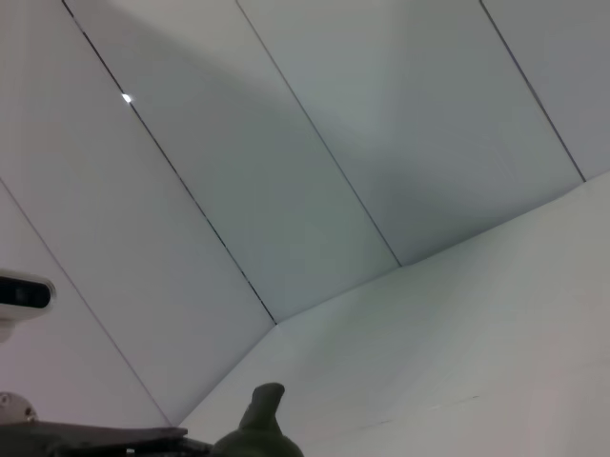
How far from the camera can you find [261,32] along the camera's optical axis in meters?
1.21

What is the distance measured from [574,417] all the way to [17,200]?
1031mm

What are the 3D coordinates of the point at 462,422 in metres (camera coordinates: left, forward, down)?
(-0.144, 0.551, 0.181)

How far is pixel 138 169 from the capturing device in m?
1.35

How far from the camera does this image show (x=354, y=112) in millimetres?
1174

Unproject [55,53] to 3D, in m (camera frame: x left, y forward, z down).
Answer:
(0.571, 1.308, -0.399)

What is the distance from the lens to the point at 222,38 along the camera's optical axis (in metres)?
1.25

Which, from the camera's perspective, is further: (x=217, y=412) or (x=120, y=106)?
(x=120, y=106)

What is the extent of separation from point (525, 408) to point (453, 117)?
2.259 ft

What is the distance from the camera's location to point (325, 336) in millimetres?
1097

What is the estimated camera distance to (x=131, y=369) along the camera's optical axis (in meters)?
1.14

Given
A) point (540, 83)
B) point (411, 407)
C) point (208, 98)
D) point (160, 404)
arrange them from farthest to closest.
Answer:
point (208, 98) → point (160, 404) → point (540, 83) → point (411, 407)

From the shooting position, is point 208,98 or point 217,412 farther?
point 208,98

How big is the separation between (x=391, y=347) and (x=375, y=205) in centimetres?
44.5

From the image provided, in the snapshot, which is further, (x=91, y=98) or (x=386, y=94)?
(x=91, y=98)

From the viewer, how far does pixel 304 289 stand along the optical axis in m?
1.38

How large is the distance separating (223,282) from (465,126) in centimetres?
67.0

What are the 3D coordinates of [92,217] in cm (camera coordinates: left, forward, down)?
(45.5, 121.6, -2.9)

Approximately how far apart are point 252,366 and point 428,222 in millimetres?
476

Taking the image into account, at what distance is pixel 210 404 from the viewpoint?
1.14m

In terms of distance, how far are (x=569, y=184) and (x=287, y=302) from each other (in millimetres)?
694

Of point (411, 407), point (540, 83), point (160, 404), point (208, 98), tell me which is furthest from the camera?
point (208, 98)

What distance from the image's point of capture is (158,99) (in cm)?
137.4
